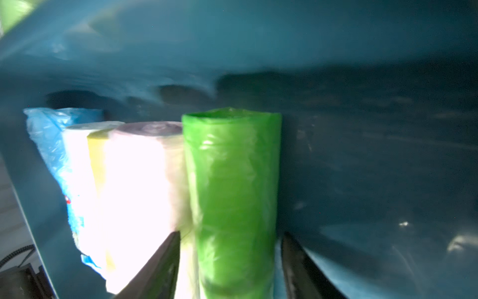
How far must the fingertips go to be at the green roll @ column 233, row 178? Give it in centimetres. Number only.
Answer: 4.8
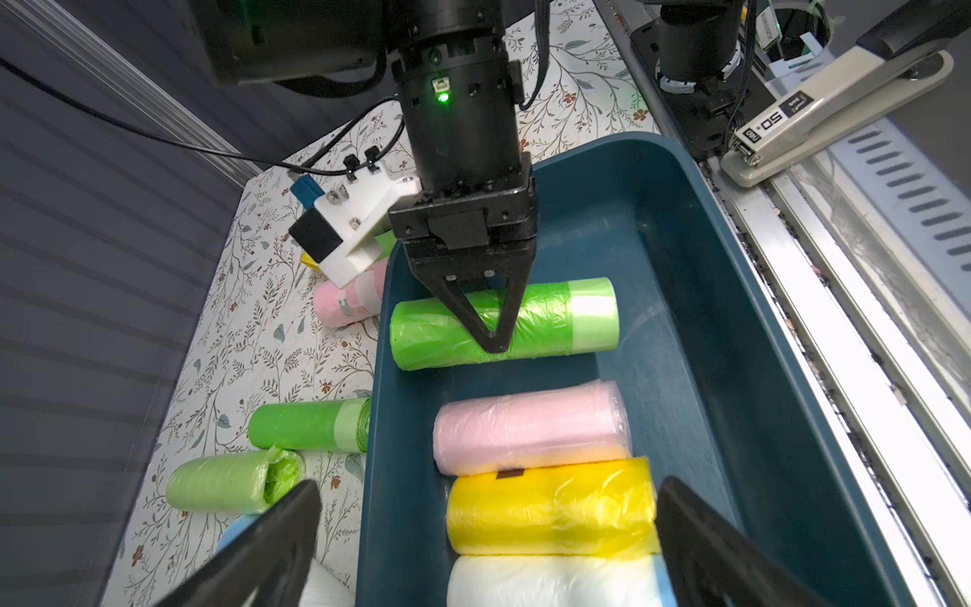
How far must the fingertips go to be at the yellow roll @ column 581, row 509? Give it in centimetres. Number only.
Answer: 12.0
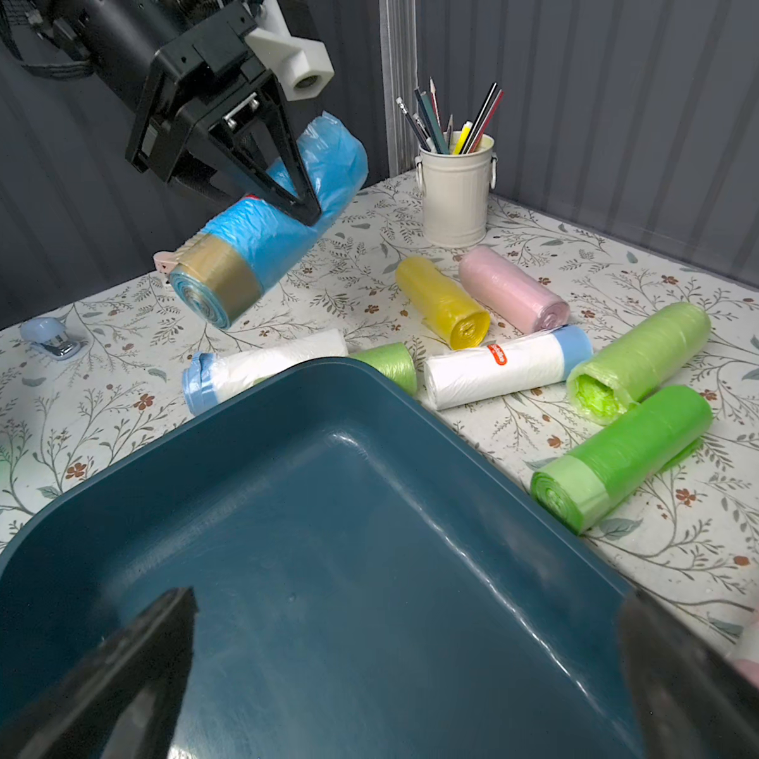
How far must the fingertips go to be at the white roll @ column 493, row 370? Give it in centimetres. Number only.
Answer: 28.5
